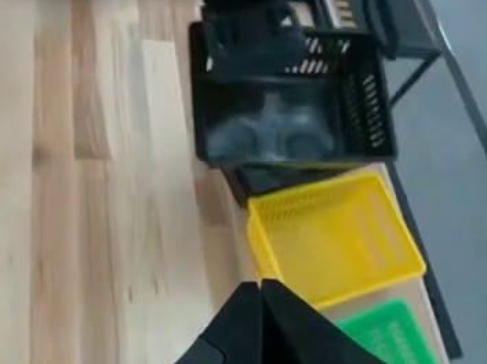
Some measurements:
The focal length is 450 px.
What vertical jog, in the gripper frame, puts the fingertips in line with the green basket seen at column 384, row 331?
down by 18.1 cm
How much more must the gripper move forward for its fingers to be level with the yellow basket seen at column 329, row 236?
36.5 cm
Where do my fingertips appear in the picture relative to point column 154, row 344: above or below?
above
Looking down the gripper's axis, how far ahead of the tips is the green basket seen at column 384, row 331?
25.3 cm
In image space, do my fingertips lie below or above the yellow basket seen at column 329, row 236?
below
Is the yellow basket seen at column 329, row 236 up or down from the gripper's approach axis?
down
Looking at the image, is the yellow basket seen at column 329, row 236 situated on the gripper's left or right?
right
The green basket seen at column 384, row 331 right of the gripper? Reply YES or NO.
YES
